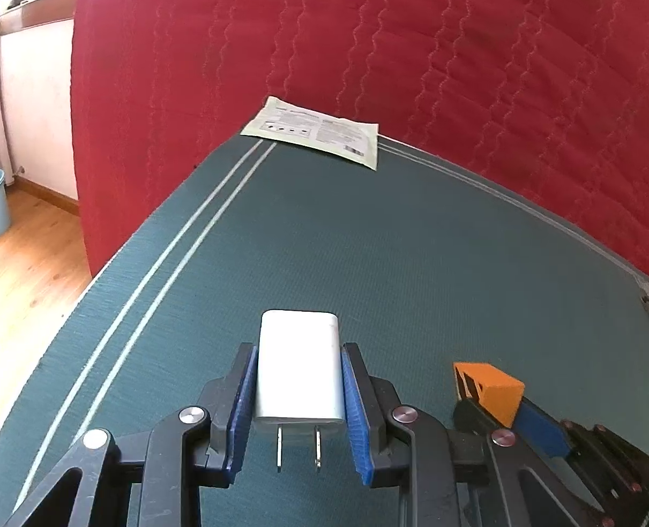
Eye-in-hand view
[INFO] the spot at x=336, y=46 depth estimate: 355mm.
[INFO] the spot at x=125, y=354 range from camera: 139mm.
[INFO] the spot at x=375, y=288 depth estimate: 214mm.
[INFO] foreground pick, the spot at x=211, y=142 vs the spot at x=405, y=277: The spot at x=405, y=277.
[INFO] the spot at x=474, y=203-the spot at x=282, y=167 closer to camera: The spot at x=282, y=167.
